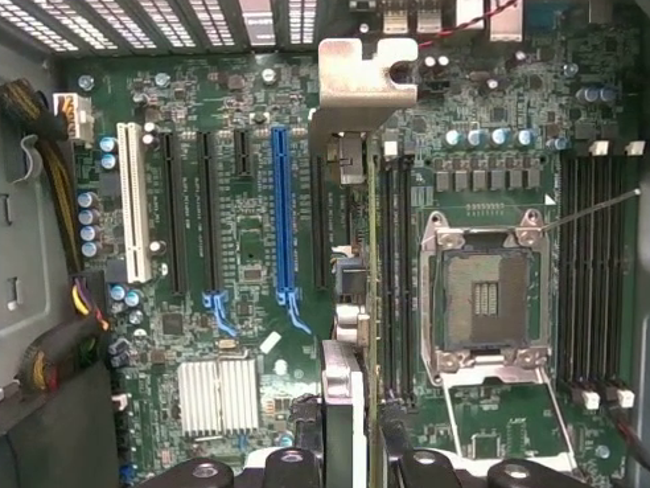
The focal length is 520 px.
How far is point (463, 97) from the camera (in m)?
0.290
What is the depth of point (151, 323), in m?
0.296
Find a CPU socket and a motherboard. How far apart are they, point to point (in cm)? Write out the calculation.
CPU socket: at (484, 275), depth ≈ 29.9 cm
Motherboard: at (229, 245), depth ≈ 29.3 cm
Difference in the image plane ≈ 14.6 cm
Depth difference = 29.9 - 29.3 = 0.6 cm
Straight-line distance = √(difference in the image plane² + depth difference²) = √(14.6² + 0.6²) = 14.6 cm
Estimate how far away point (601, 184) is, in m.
0.294
